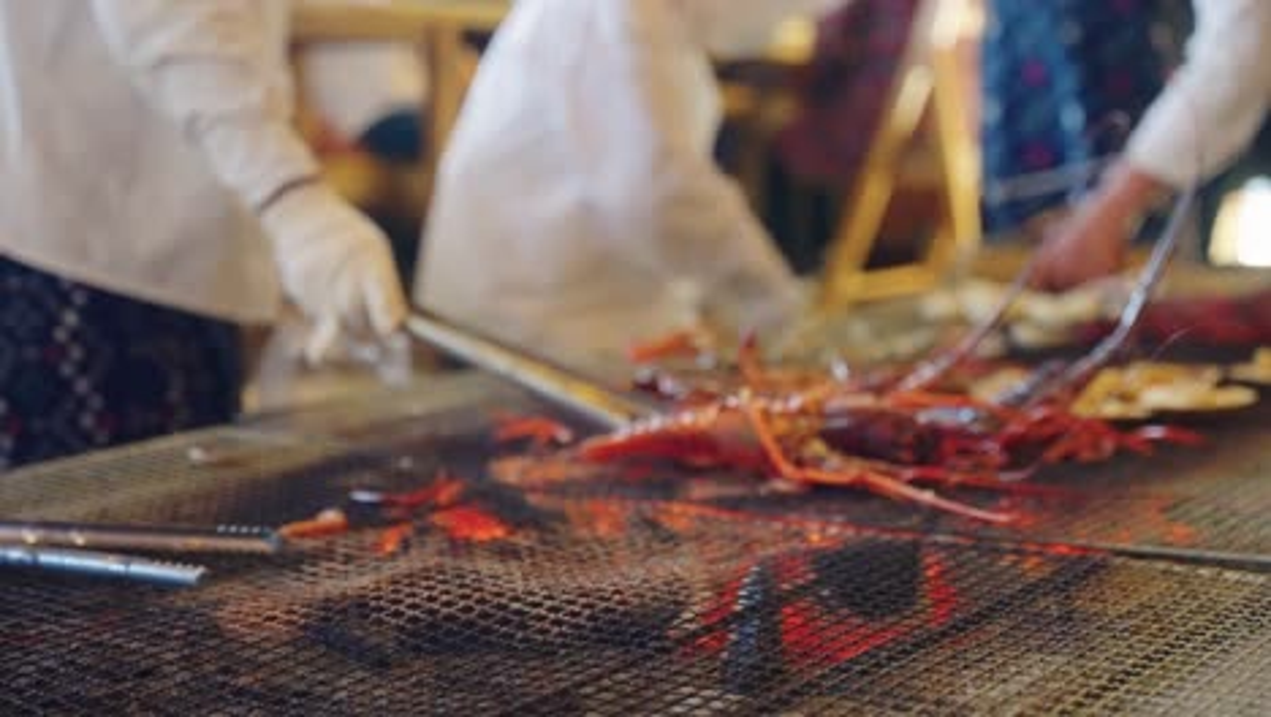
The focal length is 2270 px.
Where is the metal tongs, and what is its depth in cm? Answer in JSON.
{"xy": [530, 373], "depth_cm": 166.5}
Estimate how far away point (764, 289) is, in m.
2.118
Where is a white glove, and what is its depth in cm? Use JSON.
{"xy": [335, 267], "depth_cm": 171.3}
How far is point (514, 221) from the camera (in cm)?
211.2
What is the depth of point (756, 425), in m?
1.593
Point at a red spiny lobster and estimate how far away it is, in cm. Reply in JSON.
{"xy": [900, 422], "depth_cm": 160.5}
